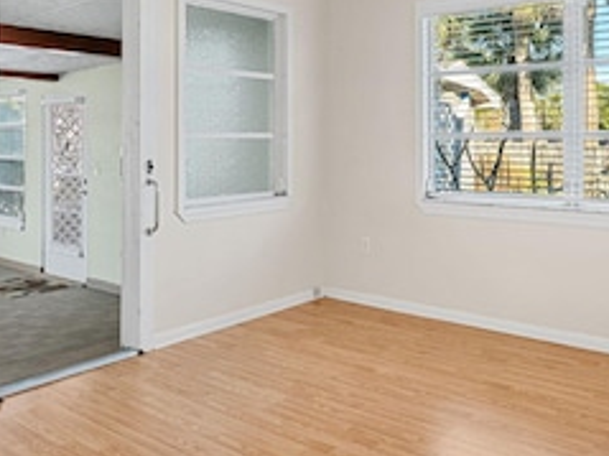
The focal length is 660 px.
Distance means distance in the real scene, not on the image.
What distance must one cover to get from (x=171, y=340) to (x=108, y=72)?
10.2 feet

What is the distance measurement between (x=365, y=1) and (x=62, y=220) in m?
3.71

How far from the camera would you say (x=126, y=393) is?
134 inches

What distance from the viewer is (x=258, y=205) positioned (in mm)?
4692

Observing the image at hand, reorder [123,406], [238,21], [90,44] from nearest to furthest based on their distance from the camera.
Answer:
[123,406]
[238,21]
[90,44]

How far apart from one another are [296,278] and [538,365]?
6.33ft

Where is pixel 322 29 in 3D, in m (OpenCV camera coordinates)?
(0.14, -1.59, 5.08)

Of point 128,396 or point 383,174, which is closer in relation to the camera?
point 128,396

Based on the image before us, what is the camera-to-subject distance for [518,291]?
431cm

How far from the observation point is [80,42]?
5827 mm

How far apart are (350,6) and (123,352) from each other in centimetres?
296

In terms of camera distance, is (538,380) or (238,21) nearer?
(538,380)

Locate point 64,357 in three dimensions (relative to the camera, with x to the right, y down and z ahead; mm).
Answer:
(-1391, 729, 3963)

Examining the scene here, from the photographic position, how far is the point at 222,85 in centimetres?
454

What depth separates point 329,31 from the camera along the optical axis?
508 centimetres

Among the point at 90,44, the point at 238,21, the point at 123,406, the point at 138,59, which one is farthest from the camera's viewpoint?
the point at 90,44

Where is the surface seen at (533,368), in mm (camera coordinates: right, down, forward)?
(1251, 740, 3738)

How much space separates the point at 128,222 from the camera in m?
4.02

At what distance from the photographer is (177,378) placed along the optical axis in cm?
361

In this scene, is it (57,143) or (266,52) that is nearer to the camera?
(266,52)

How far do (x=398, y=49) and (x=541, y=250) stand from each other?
1.72m

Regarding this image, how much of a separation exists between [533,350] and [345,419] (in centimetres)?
150

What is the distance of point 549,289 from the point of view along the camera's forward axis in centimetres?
418
